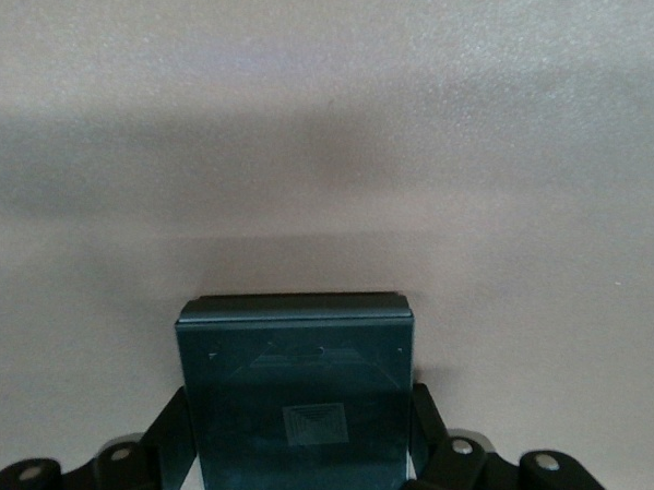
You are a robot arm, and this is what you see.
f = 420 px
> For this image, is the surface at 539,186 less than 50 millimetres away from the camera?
no
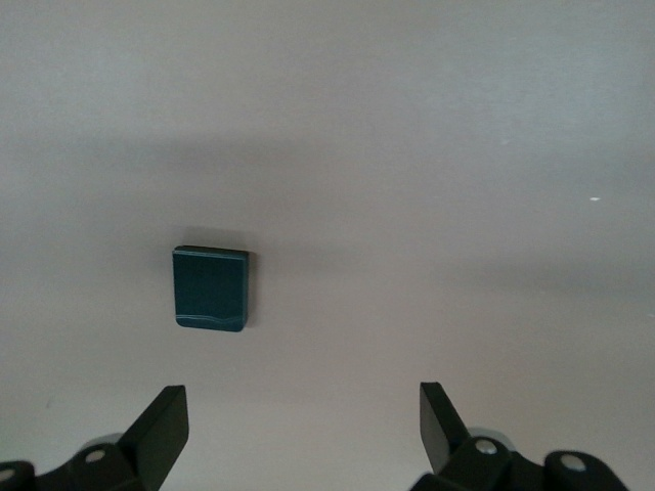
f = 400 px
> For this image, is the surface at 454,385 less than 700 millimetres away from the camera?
yes
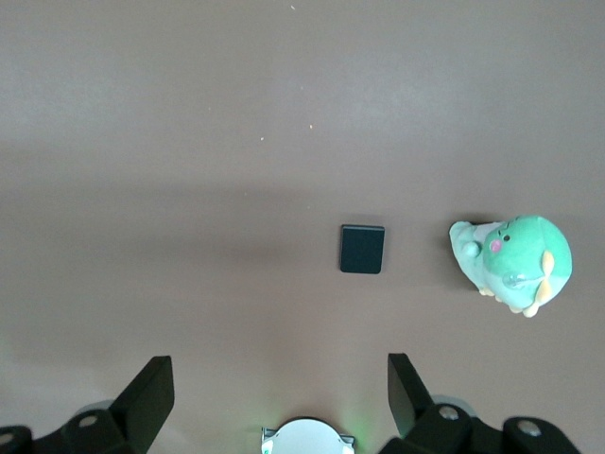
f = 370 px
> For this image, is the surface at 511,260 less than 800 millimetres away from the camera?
yes
